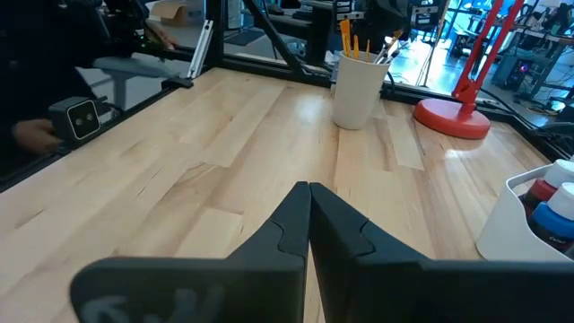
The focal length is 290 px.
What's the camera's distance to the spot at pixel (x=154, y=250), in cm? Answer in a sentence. Looking through the camera, the spot at pixel (x=154, y=250) is about 26.0 cm away.
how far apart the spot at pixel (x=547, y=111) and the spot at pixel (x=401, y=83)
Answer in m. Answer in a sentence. Measured in 3D, the distance from the spot at pixel (x=547, y=111) to the spot at pixel (x=401, y=83) is 4.370 m.
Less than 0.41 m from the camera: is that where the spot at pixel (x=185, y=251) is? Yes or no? yes
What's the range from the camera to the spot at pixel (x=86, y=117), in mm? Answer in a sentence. The spot at pixel (x=86, y=117) has a depth from the camera of 378 mm.
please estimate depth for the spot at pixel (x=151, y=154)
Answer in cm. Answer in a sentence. The estimated depth of the spot at pixel (x=151, y=154) from the camera is 38.4 cm.
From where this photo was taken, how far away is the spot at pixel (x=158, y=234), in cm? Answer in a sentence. The distance between the lens and the spot at pixel (x=158, y=234) is 27.5 cm.
